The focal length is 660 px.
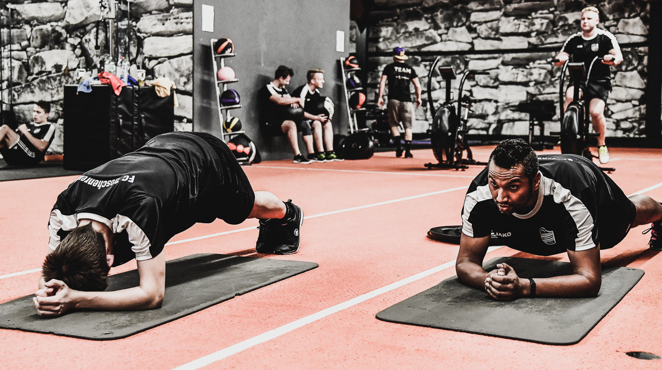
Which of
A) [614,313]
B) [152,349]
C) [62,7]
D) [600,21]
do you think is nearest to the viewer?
[152,349]

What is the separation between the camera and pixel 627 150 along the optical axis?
1286cm

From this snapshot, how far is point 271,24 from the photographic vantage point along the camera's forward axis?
9883 millimetres

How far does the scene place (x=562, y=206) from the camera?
245 centimetres

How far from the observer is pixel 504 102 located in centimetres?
1452

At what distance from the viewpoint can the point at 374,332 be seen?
2.21 meters

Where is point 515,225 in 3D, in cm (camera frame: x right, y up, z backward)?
(73, -16, -260)

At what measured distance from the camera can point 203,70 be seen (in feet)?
28.8

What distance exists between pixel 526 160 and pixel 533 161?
0.12 ft

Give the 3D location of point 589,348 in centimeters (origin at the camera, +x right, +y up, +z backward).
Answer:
(80, -50, -204)

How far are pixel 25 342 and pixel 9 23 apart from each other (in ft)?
29.3

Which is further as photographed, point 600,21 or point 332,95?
point 600,21

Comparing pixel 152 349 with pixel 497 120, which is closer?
pixel 152 349

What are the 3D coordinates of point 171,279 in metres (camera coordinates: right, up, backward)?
(-0.70, -0.41, -2.89)

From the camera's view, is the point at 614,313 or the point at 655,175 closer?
the point at 614,313

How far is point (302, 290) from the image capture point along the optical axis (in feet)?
9.04

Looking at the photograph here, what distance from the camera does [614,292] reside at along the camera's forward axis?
2.64 meters

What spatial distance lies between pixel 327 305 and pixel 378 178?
496 centimetres

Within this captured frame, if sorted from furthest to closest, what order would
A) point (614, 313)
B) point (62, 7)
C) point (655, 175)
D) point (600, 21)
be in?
point (600, 21) > point (62, 7) > point (655, 175) > point (614, 313)

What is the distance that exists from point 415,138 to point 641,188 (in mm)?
9443

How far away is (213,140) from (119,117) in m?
5.07

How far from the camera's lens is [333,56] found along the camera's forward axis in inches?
445

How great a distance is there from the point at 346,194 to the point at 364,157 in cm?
432
